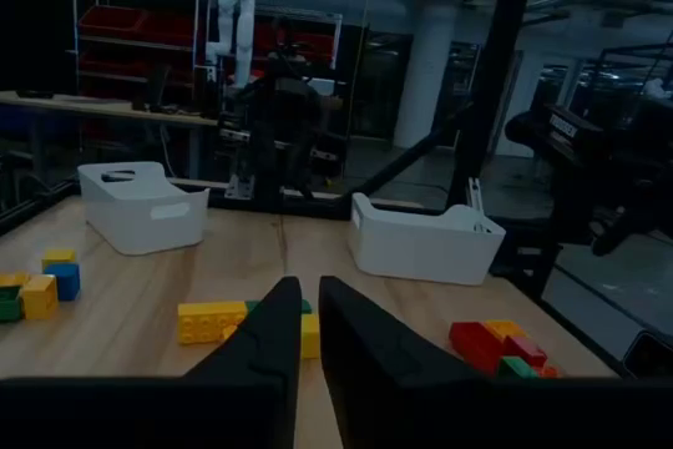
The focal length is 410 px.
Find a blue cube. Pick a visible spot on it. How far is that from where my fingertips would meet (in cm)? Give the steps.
Where the fingertips would meet: at (314, 299), depth ≈ 11.0 cm
Blue cube: at (65, 272), depth ≈ 41.6 cm
Ahead = object depth - fingertip depth = 41.6 - 11.0 = 30.6 cm
Right of the fingertips ≈ -22.9 cm
Down from the fingertips ≈ 2.6 cm
Distance = √(ahead² + right² + down²) = √(30.6² + (-22.9)² + 2.6²) = 38.3 cm
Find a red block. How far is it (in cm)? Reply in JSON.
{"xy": [519, 347], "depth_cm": 37.4}
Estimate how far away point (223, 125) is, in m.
0.563
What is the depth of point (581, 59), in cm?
430.8
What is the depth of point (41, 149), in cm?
310.4
